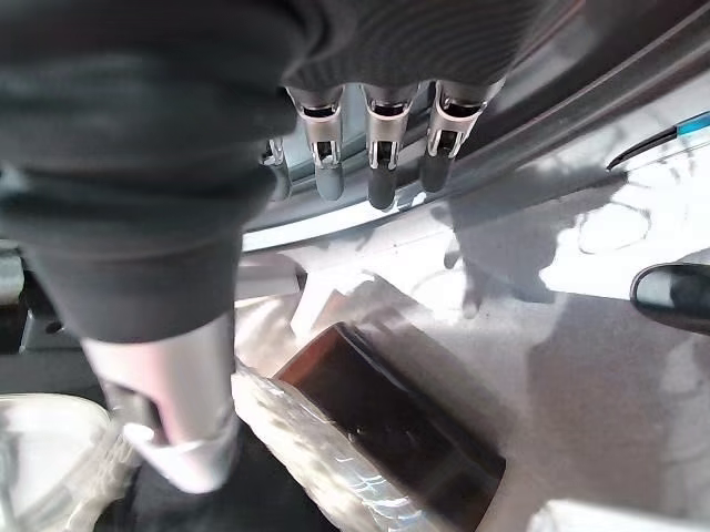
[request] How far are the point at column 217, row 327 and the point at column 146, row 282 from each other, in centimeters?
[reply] 2.4 cm.
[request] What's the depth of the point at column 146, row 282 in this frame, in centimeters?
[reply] 7.1 cm.
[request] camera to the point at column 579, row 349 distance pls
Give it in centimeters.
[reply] 50.9 cm.
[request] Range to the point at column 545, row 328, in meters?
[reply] 0.532 m.
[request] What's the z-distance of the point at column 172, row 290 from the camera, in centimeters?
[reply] 7.4 cm.
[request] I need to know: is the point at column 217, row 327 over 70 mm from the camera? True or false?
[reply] True.
